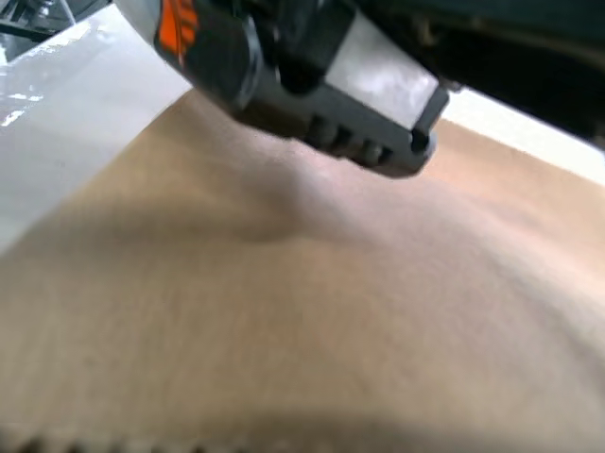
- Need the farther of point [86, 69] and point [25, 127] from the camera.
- Point [86, 69]
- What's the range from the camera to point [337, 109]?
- 8.7 centimetres
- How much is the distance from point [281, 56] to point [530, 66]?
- 4.9 centimetres
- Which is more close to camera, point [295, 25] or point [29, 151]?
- Point [295, 25]
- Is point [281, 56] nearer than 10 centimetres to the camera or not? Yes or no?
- Yes
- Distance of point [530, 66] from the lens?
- 6.3 centimetres
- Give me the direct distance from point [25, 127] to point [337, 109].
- 19.4 centimetres
